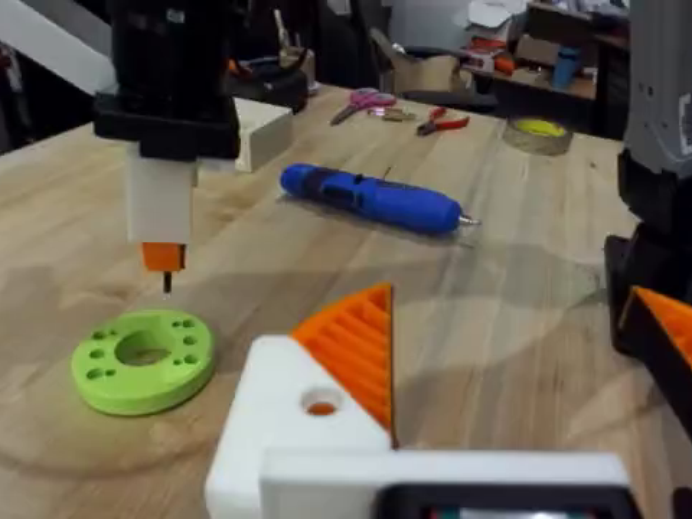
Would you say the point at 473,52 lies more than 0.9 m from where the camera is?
Yep
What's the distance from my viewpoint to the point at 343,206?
Around 0.583 m
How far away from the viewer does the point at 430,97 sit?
Around 1.153 m
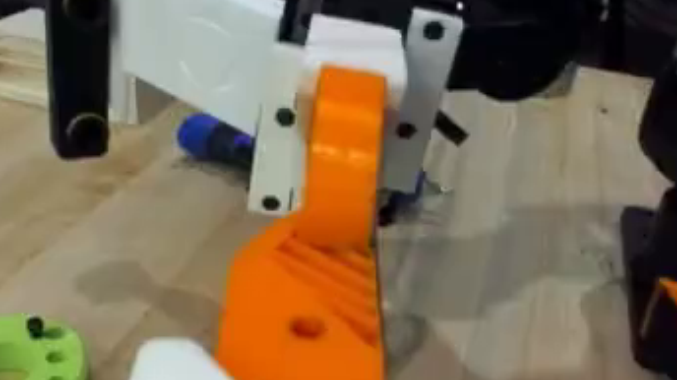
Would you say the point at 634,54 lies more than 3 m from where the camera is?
Nope
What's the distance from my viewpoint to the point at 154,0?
Around 0.315 m
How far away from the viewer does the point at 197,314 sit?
Around 0.430 m
